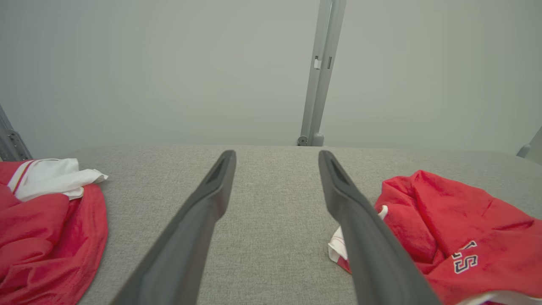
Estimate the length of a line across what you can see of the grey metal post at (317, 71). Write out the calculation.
Physical span: about 7.1 cm
Endpoints: (309, 70), (331, 74)
Apparent span = sqrt((331 - 309)^2 + (74 - 70)^2) = 22 px
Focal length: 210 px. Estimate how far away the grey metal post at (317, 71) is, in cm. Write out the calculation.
Distance = focal length * physical span / apparent span = 210 * 7.1 / 22 = 67.8 cm
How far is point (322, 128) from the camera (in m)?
0.737
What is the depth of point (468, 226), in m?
0.194
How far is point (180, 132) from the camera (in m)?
0.689
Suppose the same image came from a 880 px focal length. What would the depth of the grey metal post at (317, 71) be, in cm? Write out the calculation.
Distance = focal length * physical span / apparent span = 880 * 7.1 / 22 = 284.0 cm
